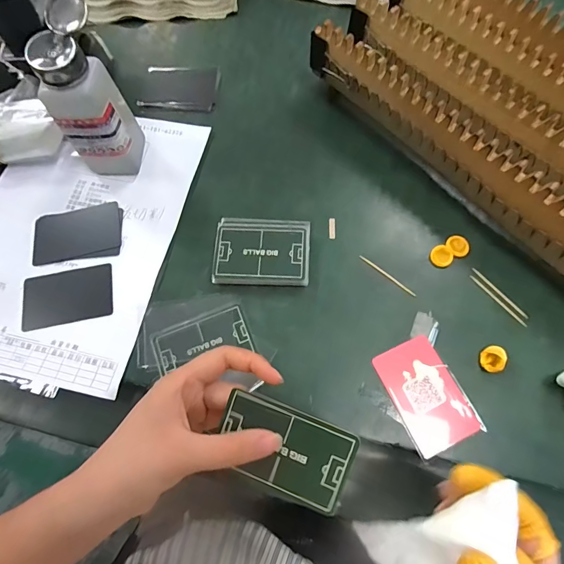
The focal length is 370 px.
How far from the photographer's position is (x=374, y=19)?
1.249 feet

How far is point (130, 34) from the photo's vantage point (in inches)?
19.07

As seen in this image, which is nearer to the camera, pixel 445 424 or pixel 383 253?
pixel 445 424

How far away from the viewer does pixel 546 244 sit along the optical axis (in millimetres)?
317

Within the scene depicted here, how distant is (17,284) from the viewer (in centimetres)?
36.0

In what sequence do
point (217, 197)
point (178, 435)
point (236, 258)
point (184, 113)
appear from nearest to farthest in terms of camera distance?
point (178, 435) → point (236, 258) → point (217, 197) → point (184, 113)

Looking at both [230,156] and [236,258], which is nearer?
[236,258]

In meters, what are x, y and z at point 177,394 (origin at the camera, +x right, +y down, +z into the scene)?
(-0.066, 0.071, 0.237)

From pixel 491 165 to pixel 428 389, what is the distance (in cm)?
19.5

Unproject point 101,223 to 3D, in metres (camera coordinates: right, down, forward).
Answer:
(-0.183, -0.059, 0.379)

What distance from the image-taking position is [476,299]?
0.339 m

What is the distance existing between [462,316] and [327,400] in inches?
5.63

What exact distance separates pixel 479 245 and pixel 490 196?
4.9 centimetres

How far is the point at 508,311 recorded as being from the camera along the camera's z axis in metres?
0.333

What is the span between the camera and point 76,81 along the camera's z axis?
12.22 inches

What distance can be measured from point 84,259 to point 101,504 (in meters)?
0.236

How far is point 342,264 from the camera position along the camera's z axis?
1.169 ft

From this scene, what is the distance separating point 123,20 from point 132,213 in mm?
297

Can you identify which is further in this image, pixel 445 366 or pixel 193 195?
pixel 193 195

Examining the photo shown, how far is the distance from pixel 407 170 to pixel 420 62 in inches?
4.04

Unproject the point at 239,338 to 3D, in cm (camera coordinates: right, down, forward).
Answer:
(-3.8, 5.1, 33.3)

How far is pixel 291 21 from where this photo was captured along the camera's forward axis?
0.476 m

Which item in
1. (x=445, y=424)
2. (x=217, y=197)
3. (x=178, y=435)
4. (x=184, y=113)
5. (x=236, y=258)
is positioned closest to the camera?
(x=178, y=435)
